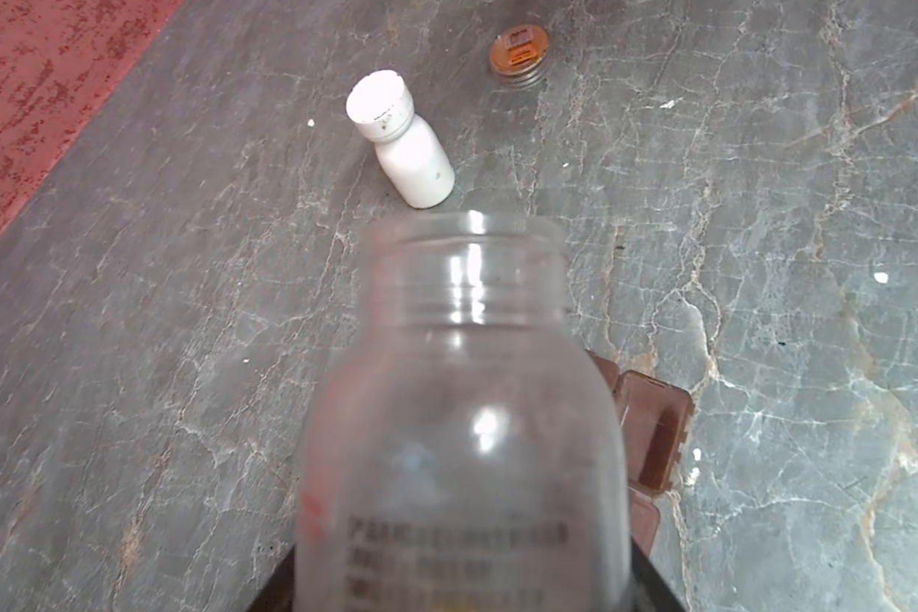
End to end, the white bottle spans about 3 inches.
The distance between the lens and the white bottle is 10 inches.
